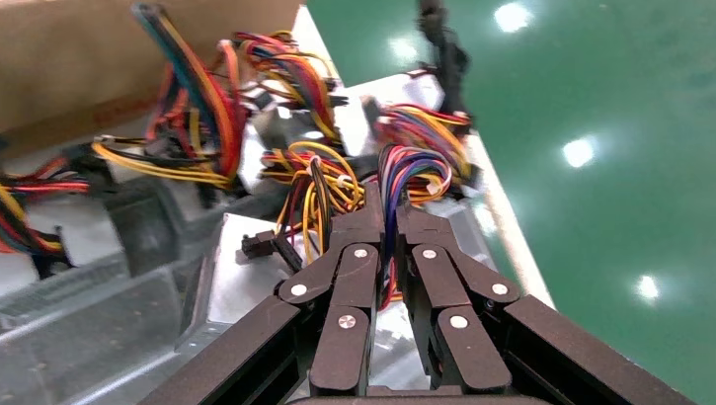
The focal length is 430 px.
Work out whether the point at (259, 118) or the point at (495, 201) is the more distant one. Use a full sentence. Of the pair the point at (259, 118) and the point at (495, 201), the one farther out is the point at (495, 201).
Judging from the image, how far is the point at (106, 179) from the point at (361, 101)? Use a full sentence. The real-world distance between the point at (106, 179) and the point at (361, 101) is approximately 24.1 cm.
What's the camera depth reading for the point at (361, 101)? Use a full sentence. The point at (361, 101) lies at roughly 43.3 cm from the camera.
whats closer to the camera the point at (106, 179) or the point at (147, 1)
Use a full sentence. In the depth comparison of the point at (106, 179) and the point at (147, 1), the closer one is the point at (106, 179).
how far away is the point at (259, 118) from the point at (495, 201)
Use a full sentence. Measured point to point, the point at (495, 201) and the point at (259, 118) are 41.7 cm apart.
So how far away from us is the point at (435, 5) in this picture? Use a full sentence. By my estimate, the point at (435, 5) is 44.4 cm from the camera.
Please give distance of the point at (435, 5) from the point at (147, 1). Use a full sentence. The distance separating the point at (435, 5) and the point at (147, 1) is roughly 27.4 cm.
